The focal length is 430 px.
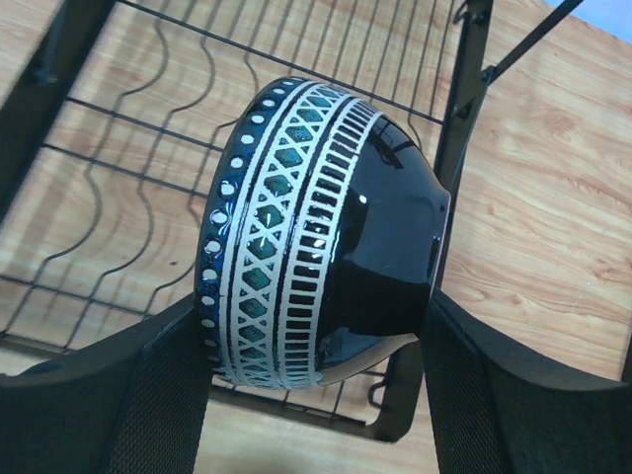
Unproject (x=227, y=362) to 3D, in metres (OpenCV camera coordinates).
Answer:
(-0.024, 0.035, 0.118)

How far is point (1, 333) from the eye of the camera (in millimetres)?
282

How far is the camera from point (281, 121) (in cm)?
11.3

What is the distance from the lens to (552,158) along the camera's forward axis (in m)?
0.407

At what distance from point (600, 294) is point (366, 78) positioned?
29.7cm

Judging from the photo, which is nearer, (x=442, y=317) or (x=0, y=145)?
(x=442, y=317)

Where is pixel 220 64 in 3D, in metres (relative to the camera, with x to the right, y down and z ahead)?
(-0.079, -0.143, 0.355)

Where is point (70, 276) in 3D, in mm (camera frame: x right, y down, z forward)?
(-169, 28, 300)

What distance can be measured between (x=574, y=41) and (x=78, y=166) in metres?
0.501

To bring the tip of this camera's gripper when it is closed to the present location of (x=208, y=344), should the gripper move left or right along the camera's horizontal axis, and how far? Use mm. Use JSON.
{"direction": "left", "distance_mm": 31}

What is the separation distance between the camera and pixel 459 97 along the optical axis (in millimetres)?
352

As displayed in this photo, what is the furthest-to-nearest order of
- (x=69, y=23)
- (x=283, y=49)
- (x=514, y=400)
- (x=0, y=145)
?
(x=283, y=49), (x=69, y=23), (x=0, y=145), (x=514, y=400)

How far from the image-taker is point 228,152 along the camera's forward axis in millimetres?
111

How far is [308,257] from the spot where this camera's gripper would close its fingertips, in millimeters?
46

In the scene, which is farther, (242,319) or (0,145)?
(0,145)

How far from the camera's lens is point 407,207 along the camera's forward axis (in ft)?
0.392

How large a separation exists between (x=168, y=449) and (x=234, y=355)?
1.06 inches

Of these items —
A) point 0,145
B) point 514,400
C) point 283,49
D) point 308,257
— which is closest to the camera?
point 514,400

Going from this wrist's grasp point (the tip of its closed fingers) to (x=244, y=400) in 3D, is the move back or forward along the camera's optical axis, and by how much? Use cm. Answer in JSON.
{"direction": "forward", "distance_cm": 11.0}

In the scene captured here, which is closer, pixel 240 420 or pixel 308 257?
pixel 308 257

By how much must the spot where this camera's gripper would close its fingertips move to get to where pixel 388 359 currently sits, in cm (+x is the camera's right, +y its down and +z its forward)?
(5.2, 7.3, 16.5)

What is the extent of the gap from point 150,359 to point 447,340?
0.218 ft

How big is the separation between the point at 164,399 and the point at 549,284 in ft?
1.224

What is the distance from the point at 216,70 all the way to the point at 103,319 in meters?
0.212

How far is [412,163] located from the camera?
0.127 m

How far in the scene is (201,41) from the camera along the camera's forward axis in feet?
1.165

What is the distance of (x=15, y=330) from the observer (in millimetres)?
288
